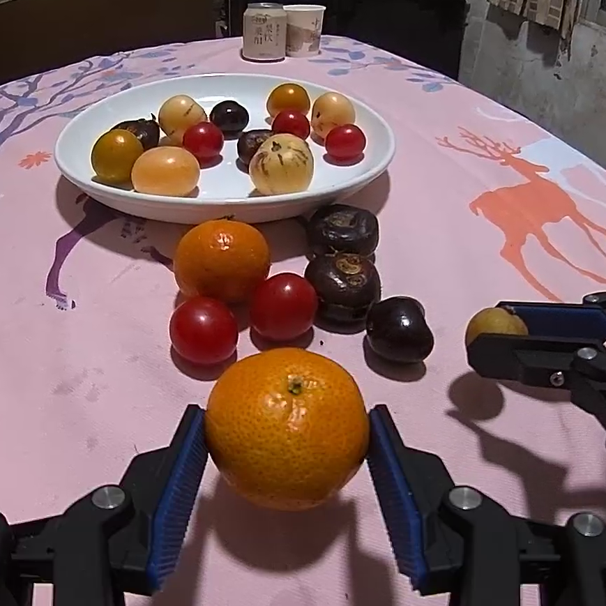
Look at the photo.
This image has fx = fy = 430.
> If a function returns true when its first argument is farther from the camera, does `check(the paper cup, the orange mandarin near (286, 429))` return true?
yes
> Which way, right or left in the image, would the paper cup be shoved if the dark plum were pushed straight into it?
left
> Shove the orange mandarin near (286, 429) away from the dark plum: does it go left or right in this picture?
left
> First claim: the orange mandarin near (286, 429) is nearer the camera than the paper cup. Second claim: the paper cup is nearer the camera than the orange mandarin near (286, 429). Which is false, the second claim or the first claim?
the second claim
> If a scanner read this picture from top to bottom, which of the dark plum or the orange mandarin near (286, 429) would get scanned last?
the orange mandarin
